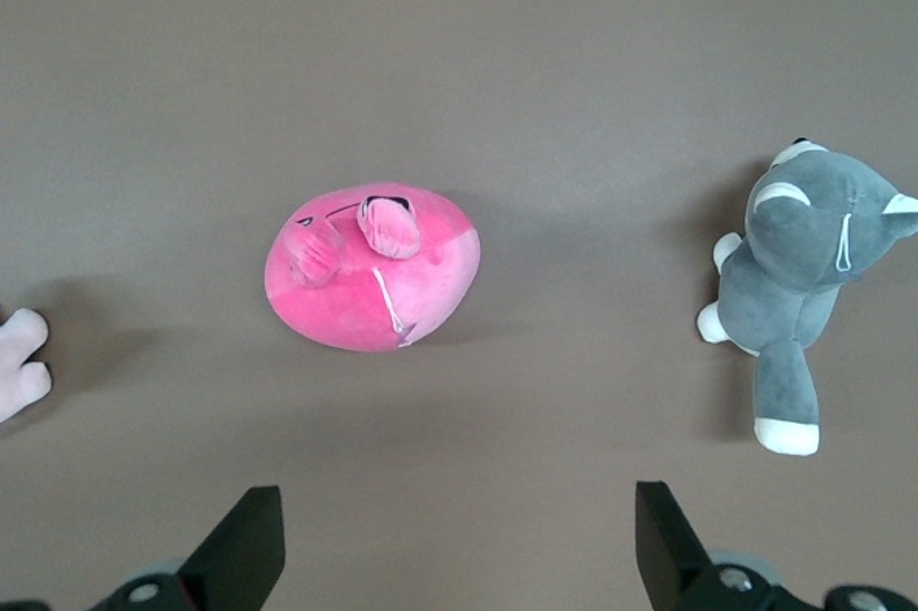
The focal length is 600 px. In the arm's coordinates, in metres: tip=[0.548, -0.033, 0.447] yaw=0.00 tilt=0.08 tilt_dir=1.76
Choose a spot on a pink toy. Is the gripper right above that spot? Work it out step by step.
Pink toy: pixel (373, 265)
Where the gripper would land: (491, 318)
Offset right in the image: about -0.086 m
Offset up in the image: about 0.058 m
Image right, in the arm's axes = (cos(yaw), sin(yaw)) = (cos(0.00), sin(0.00)) = (1.000, 0.000)
Image up, in the arm's axes = (-sin(yaw), cos(yaw)) = (0.000, 1.000)
Move = offset right * image right + offset up * image up = -0.086 * (1.000, 0.000) + 0.058 * (0.000, 1.000) = (-0.086, 0.058) m
New position = tip + move = (0.548, -0.033) + (-0.086, 0.058) = (0.462, 0.025) m
Distance to move = sqrt((-0.086)^2 + 0.058^2) = 0.104 m
Lined up (within 0.02 m)? 0.104 >= 0.02, so no
